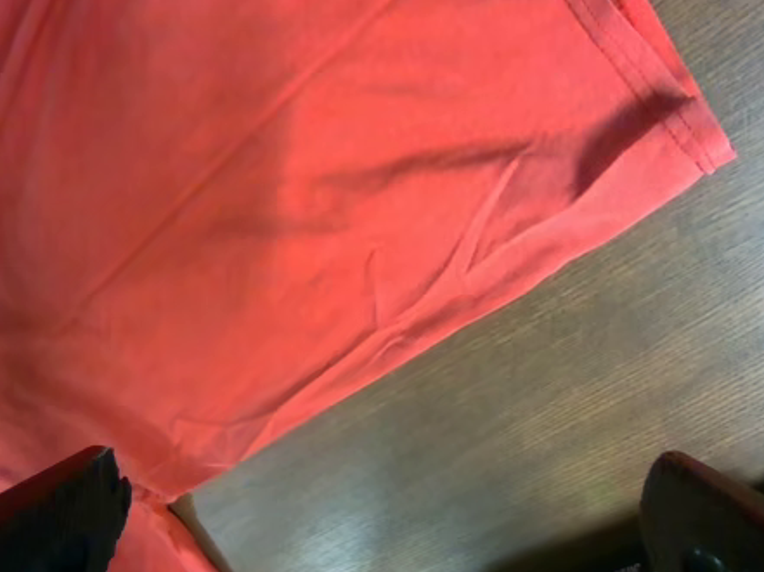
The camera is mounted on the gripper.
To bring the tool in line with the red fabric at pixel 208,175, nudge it left.
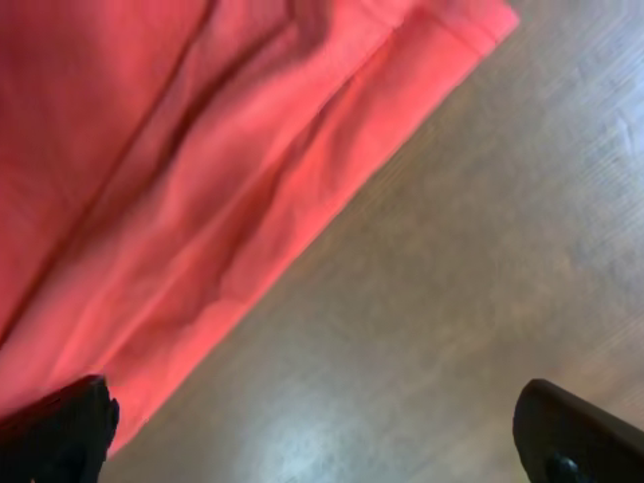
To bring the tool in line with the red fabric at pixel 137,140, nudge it left.
